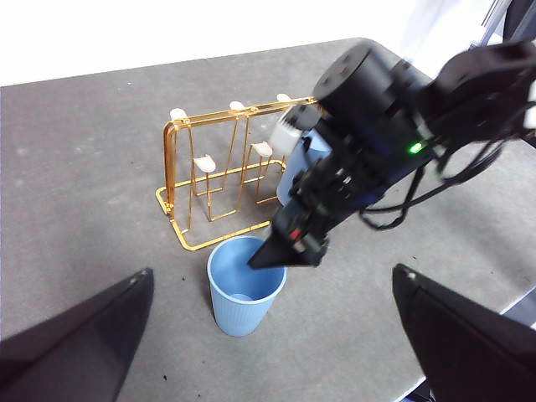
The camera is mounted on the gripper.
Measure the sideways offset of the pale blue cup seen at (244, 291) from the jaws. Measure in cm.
3.7 cm to the left

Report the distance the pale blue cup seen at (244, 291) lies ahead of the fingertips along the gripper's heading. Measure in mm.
292 mm

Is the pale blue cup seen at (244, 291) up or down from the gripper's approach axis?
down

